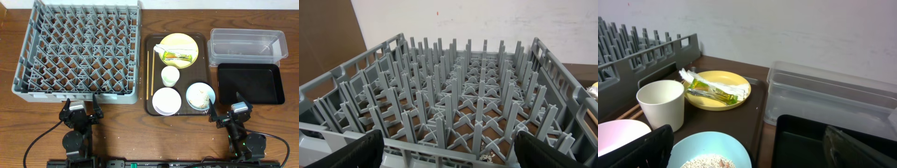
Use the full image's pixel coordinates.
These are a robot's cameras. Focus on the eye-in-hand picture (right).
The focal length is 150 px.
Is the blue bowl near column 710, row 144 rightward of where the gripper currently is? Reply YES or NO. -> NO.
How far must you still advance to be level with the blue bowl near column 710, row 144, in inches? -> 4.4 inches.
